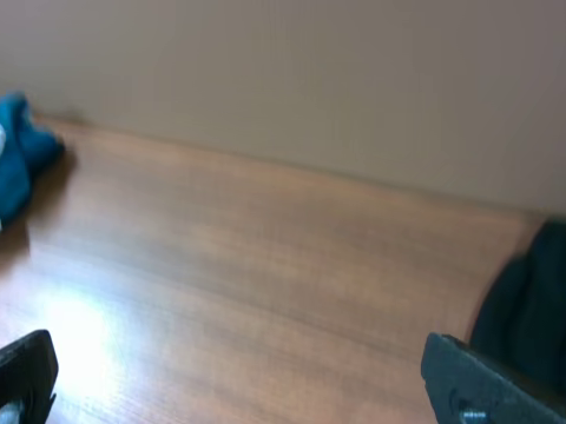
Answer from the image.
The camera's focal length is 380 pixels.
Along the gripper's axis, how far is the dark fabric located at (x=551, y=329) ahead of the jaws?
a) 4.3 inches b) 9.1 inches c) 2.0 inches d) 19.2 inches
b) 9.1 inches
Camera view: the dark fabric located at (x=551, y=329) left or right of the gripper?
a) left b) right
b) right
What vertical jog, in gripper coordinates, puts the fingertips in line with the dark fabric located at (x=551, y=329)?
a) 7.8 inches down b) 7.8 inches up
a) 7.8 inches down
